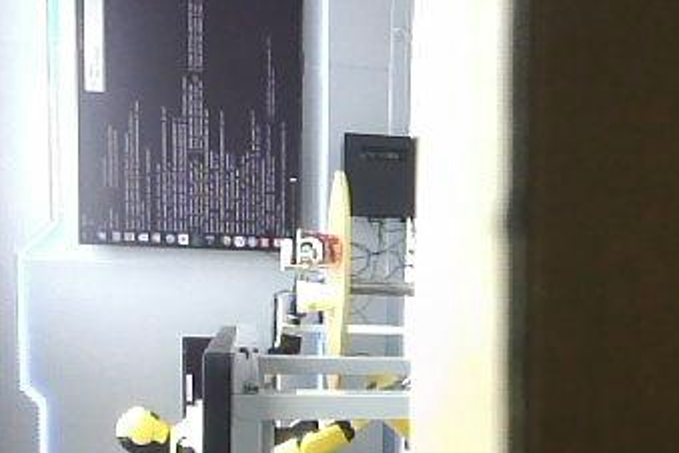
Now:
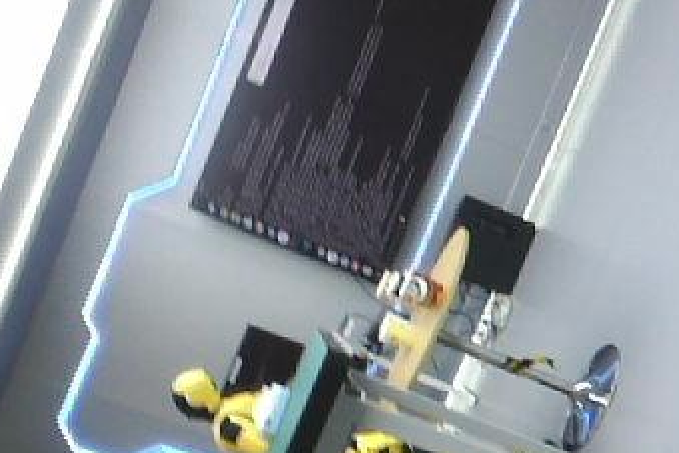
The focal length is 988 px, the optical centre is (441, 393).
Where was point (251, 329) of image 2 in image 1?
[187, 342]
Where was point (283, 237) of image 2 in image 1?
[183, 240]
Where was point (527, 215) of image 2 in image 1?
[411, 131]
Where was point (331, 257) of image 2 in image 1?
[238, 242]
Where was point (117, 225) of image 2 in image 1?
[18, 286]
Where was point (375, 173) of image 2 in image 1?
[248, 142]
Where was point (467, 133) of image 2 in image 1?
[324, 67]
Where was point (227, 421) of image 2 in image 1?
[180, 448]
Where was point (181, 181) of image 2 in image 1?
[61, 219]
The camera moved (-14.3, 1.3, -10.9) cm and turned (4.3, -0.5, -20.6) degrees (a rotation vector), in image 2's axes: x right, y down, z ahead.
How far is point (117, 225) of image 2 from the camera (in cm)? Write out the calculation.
In image 1: (18, 286)
Lens distortion: small
Corrected for the turn = (18, 286) rotated by (-4.3, 0.5, 20.6) degrees = (83, 221)
Shift in x = 83 - 117 = -34 px
Pixels from centre = 83 - 441 = -358 px
Depth = (focal length · move right - pixels from centre · move ahead) / shift = (988 · (-14.3) - (-358) · (-10.9)) / (-34) = (-14128.4 - 3902.2) / (-34) = -18030.6 / (-34) = 530.3 cm
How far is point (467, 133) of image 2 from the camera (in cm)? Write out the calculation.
In image 1: (324, 67)
Lens distortion: small
Corrected for the turn = (324, 67) rotated by (-4.3, 0.5, 20.6) degrees = (441, 128)
Shift in x = 441 - 467 = -26 px
Pixels from centre = 441 - 441 = 0 px
Depth = (focal length · move right - pixels from centre · move ahead) / shift = (988 · (-14.3) - 0 · (-10.9)) / (-26) = (-14128.4 - 0) / (-26) = -14128.4 / (-26) = 543.4 cm
